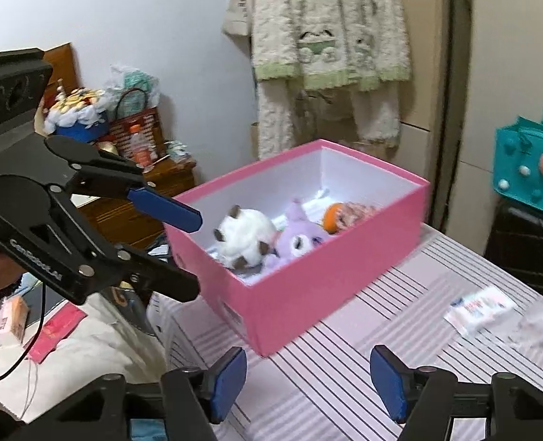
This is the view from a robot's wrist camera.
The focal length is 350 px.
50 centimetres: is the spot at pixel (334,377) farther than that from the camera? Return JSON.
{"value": false}
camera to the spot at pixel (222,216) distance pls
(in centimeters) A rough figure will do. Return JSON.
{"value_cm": 51}
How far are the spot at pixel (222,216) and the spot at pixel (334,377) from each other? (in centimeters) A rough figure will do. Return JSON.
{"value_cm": 27}
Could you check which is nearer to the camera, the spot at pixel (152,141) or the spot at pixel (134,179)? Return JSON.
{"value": "spot at pixel (134,179)"}
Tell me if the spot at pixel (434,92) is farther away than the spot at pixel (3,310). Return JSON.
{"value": true}
